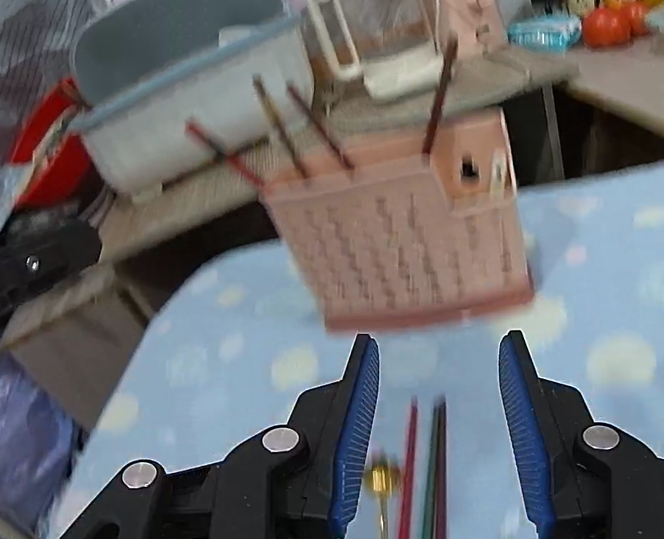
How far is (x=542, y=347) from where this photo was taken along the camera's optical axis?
318 mm

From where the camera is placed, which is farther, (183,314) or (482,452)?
(183,314)

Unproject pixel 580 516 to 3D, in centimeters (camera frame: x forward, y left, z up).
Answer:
(5.9, -3.5, -3.9)

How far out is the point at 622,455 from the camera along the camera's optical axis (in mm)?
63

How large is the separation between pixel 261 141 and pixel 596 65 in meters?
0.55

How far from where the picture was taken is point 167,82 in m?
0.62

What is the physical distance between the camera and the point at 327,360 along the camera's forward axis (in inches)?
15.66

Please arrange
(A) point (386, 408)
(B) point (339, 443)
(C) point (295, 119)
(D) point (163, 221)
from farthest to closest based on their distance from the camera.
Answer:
(C) point (295, 119), (D) point (163, 221), (A) point (386, 408), (B) point (339, 443)

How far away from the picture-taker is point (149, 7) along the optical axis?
69.9cm

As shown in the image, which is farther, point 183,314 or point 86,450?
point 183,314

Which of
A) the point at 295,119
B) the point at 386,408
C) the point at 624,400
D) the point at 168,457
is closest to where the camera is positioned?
the point at 624,400

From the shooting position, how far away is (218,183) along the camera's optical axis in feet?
2.21

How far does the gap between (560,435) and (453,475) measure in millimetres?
222

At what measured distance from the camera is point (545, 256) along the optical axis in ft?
1.29

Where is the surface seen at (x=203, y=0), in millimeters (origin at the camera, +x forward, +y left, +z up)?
(740, 255, 467)

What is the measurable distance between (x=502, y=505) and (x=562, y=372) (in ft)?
0.35

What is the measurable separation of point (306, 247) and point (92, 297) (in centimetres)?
54.8

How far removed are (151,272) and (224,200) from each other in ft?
0.77

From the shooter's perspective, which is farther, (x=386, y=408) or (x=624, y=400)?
(x=386, y=408)

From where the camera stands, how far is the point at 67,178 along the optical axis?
786 mm

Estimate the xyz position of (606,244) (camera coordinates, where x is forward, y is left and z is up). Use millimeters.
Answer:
(371, -240, 19)

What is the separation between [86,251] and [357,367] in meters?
0.13

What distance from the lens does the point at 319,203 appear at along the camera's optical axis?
0.34 m
